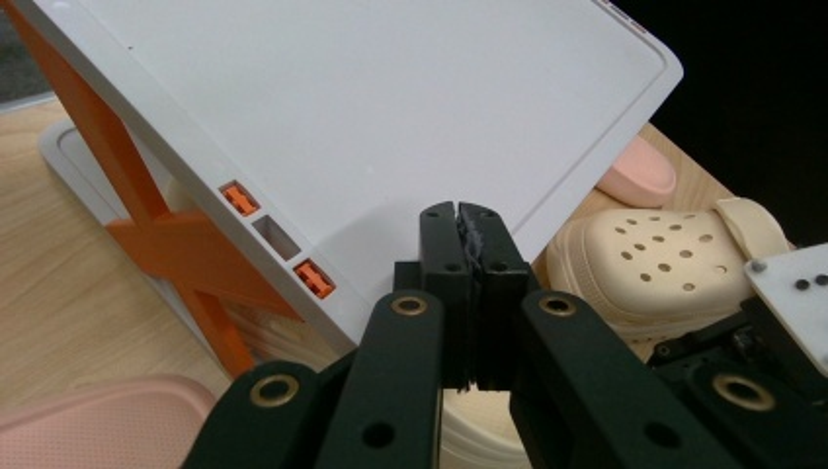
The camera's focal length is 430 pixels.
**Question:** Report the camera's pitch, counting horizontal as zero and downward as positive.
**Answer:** About 53 deg

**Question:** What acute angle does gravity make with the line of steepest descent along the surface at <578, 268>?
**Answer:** About 20 deg

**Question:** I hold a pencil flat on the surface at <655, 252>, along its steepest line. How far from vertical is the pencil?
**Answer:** About 82 deg

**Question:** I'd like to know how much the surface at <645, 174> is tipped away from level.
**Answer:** About 8 deg

